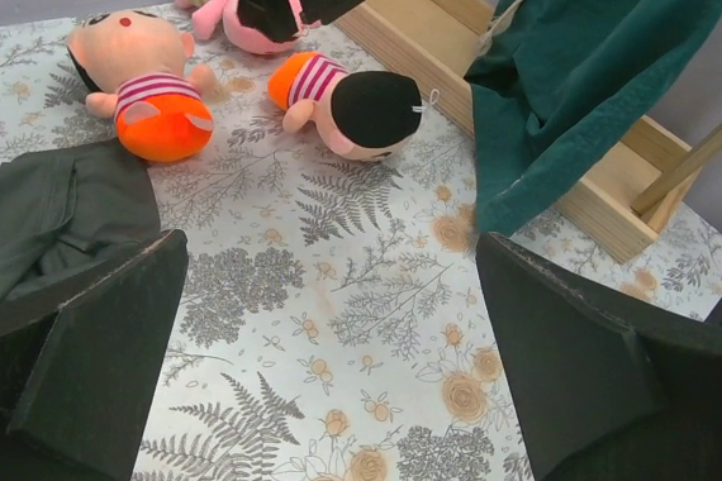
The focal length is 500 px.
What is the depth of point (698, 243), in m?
0.640
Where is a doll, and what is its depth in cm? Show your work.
Location: (131, 55)
Endpoints: (105, 14), (188, 156)
Size in pixels = √((188 − 105)² + (156 − 14)²) = 164 px
Physical size ≈ 15.6 cm
Distance = focal length × physical size / size in pixels = 500 × 15.6 / 164 = 47.6 cm
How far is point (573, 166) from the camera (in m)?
0.448
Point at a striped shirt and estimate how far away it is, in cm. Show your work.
Location: (318, 71)
Endpoints: (289, 105), (333, 61)
Size in pixels = √((333 − 289)² + (105 − 61)²) = 62 px
Physical size ≈ 6.9 cm
Distance = focal length × physical size / size in pixels = 500 × 6.9 / 62 = 55.6 cm
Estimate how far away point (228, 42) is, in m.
0.644
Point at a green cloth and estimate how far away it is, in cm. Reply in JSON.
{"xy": [583, 61], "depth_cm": 49.3}
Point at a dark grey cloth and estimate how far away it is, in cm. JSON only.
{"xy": [48, 215], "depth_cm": 41.1}
